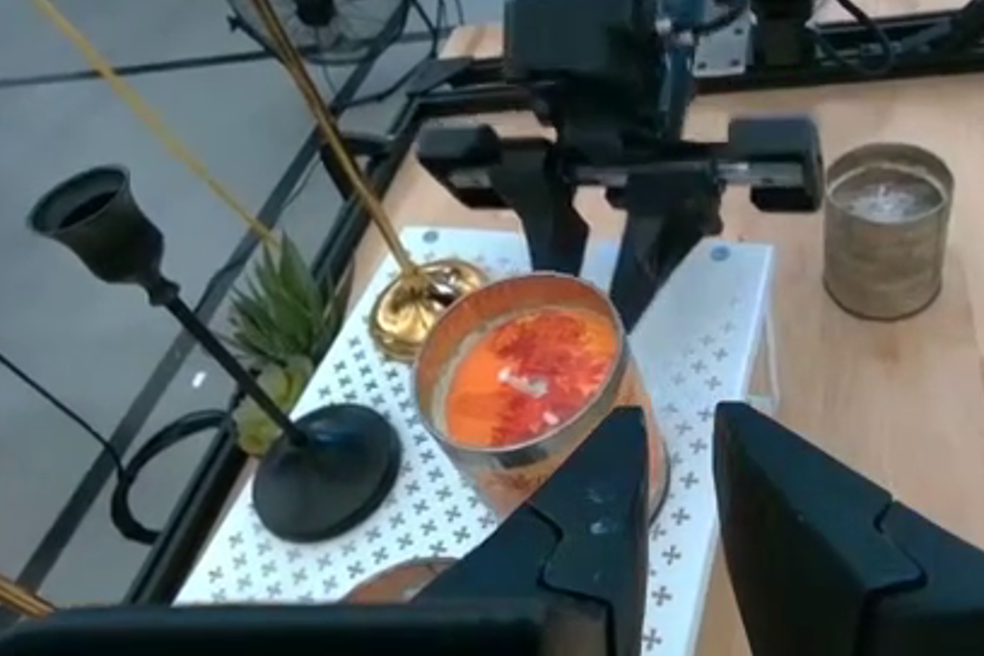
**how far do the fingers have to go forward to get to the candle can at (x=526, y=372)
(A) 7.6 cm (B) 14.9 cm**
B

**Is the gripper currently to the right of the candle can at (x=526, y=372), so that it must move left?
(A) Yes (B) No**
A

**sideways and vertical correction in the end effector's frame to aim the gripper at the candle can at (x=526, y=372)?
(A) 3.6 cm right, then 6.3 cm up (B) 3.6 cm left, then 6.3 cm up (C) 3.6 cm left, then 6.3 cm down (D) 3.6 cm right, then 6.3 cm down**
C

